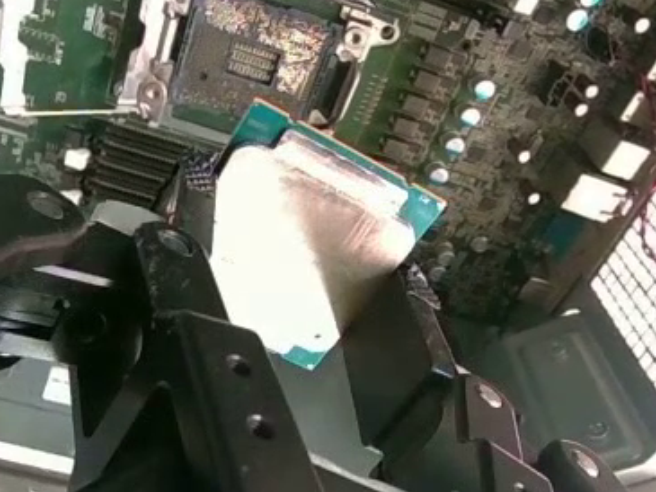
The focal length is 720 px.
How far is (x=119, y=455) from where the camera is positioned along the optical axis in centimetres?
9.1

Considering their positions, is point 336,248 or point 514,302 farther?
point 514,302

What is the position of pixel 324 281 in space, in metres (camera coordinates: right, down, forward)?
(-0.001, 0.007, 0.149)

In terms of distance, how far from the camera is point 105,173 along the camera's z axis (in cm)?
30.8

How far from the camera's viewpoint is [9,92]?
24.3cm

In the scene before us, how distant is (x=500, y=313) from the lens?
1.208 ft

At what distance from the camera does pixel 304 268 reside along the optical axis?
5.79 inches

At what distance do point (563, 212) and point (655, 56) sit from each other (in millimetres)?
75

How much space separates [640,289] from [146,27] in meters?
0.215

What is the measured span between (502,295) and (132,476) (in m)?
0.310

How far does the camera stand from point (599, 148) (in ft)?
1.001

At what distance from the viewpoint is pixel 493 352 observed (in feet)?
1.055

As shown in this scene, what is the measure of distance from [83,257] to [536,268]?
0.269m

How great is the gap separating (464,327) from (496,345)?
0.136 feet

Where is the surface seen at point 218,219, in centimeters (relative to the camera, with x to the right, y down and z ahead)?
(-2.1, -0.5, 13.9)

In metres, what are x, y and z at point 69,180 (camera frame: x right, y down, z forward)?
(-0.110, -0.028, 0.296)

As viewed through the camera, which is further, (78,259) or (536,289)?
(536,289)

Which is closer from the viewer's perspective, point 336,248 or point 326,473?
point 326,473

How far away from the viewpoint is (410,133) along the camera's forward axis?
1.014 ft

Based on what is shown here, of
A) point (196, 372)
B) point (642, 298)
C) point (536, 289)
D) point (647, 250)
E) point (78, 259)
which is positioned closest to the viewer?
point (196, 372)

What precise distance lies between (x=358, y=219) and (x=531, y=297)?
0.692 ft

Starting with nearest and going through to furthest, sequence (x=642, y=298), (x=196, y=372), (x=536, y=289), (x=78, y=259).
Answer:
(x=196, y=372)
(x=78, y=259)
(x=642, y=298)
(x=536, y=289)

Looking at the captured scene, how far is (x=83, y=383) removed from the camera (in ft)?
0.351
